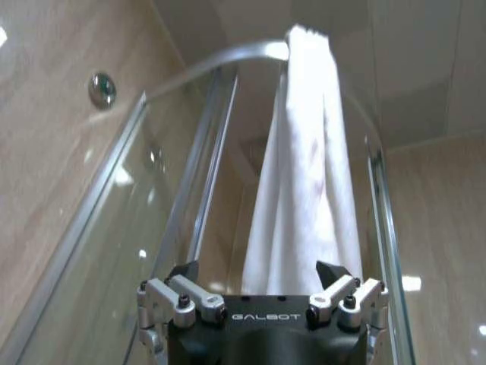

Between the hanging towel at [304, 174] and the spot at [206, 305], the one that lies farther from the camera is the hanging towel at [304, 174].
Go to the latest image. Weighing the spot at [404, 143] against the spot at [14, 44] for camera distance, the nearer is the spot at [14, 44].
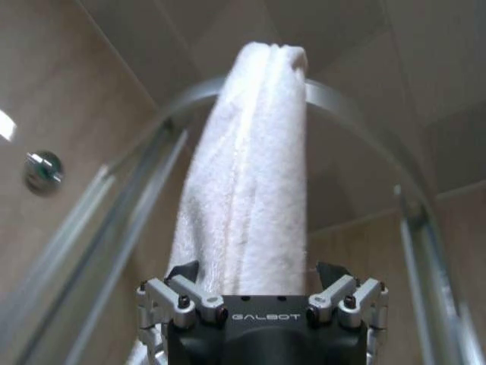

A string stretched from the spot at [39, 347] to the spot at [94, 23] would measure 95.0 centimeters.
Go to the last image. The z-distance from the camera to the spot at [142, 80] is 105.3 centimeters.
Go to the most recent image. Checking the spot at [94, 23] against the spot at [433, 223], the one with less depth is the spot at [433, 223].
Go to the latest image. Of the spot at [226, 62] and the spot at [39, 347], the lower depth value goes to the spot at [39, 347].
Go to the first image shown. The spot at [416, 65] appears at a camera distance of 106.3 centimeters.
